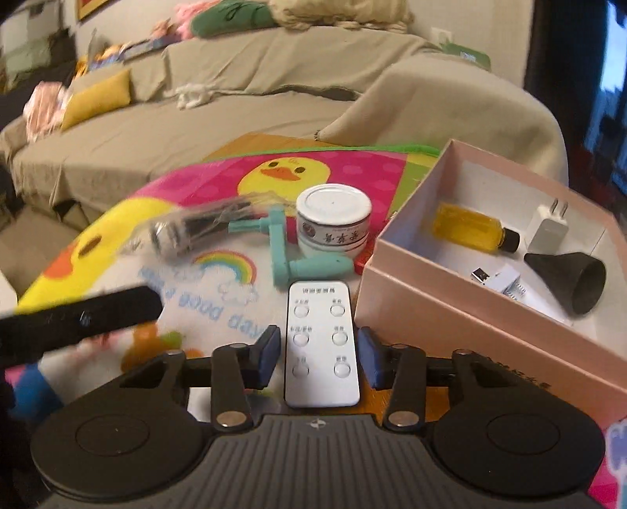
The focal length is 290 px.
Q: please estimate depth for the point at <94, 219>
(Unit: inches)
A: 31.3
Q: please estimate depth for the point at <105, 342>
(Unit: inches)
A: 6.1
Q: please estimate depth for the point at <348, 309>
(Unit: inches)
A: 7.0
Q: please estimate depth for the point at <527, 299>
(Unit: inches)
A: 7.3
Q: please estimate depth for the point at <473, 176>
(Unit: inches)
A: 9.9
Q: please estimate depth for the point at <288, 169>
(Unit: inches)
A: 12.7
